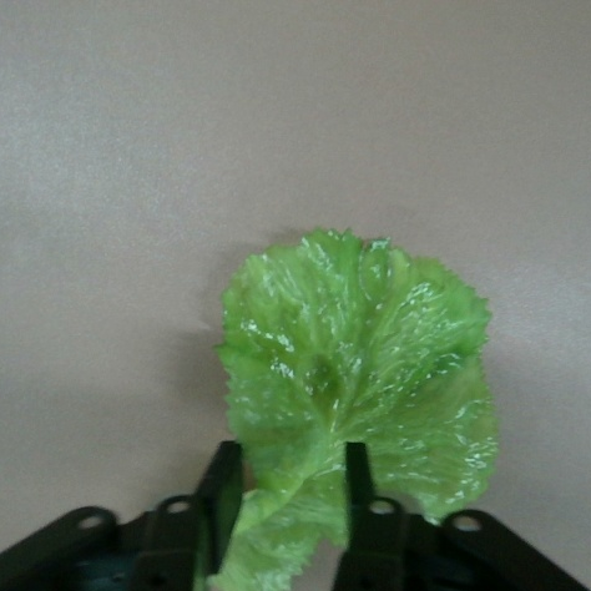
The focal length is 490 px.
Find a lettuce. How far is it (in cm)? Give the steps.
Position in the image: (355, 360)
Edges: (227, 412), (497, 420)
Apparent size = √((497 − 227)² + (420 − 412)²) = 270 px
Physical size ≈ 10.6 cm
Depth = focal length × physical size ÷ apparent size = 490 × 10.6 ÷ 270 = 19.2 cm
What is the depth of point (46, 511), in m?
0.186
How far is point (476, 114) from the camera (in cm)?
20.0
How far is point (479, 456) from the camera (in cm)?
19.0
